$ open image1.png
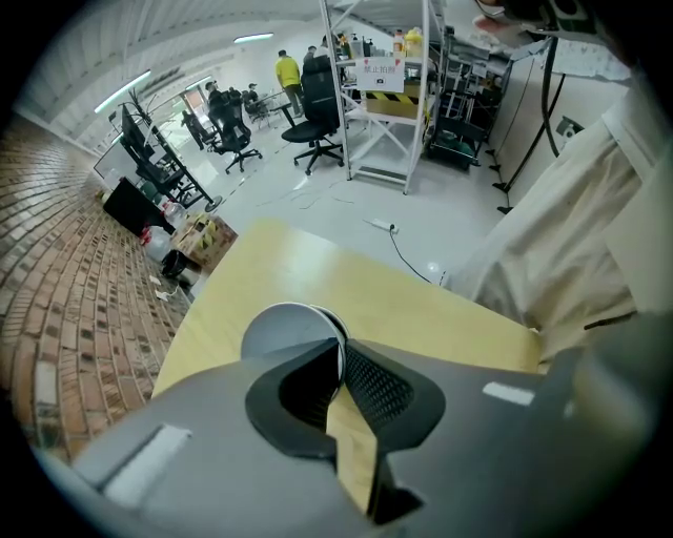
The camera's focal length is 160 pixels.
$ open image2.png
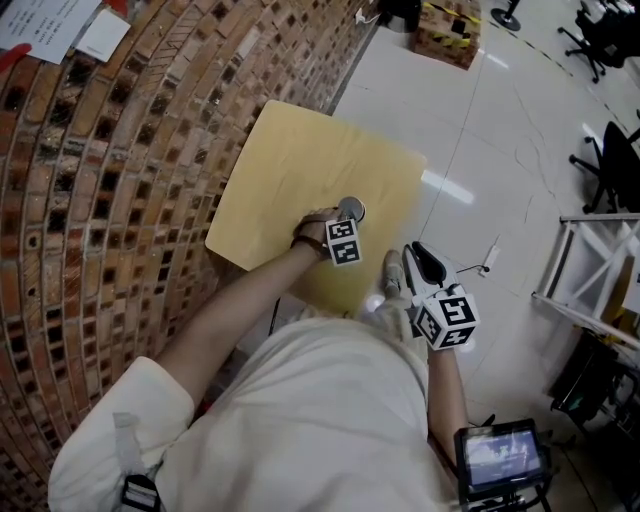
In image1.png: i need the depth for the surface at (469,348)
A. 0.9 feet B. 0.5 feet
B

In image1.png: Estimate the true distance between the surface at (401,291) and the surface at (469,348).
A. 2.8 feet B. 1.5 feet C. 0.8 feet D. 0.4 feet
D

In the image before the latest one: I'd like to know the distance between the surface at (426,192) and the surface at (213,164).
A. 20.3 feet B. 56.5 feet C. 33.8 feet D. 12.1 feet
D

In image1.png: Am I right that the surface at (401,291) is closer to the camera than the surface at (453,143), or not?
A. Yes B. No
A

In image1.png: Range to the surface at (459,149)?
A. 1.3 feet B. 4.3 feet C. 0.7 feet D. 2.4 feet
B

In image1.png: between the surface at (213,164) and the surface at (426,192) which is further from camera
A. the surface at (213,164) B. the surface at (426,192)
A

